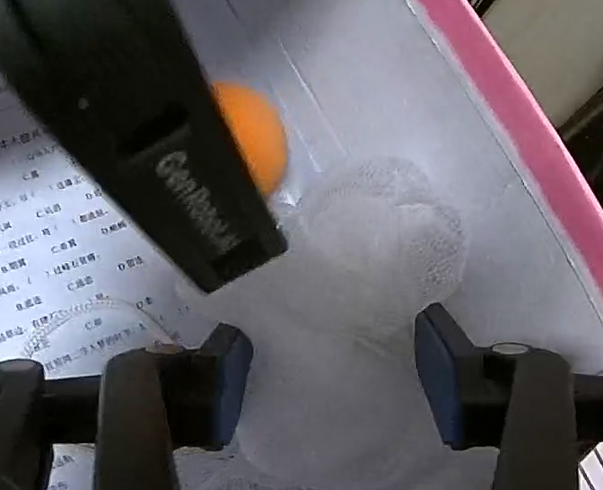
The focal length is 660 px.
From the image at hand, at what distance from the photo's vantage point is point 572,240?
144mm

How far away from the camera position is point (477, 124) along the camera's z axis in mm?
155

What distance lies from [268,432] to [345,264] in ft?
0.130

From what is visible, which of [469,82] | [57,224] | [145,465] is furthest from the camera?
[57,224]

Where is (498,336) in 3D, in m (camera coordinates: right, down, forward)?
(0.051, 0.025, 0.170)

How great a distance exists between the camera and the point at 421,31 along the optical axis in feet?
0.523

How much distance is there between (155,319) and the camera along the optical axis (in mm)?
203

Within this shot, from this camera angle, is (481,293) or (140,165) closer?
(140,165)

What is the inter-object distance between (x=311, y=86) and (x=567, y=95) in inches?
32.87

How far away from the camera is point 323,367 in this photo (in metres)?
0.130

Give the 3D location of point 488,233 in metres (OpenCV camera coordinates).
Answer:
(0.047, -0.002, 0.163)

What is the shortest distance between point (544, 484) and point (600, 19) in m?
0.899

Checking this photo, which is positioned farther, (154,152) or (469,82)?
(469,82)

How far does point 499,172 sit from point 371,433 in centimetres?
6.8

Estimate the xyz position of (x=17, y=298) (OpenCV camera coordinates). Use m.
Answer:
(-0.087, 0.018, 0.191)

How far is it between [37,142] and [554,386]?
0.601 feet

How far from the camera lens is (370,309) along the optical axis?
0.413 feet

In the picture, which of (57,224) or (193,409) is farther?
(57,224)

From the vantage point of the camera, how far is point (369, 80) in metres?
0.180

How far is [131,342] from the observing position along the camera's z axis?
0.652 feet

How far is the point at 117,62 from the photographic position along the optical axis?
7.2 cm

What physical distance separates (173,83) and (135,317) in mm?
136

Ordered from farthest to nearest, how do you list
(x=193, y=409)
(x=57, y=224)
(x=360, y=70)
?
1. (x=57, y=224)
2. (x=360, y=70)
3. (x=193, y=409)
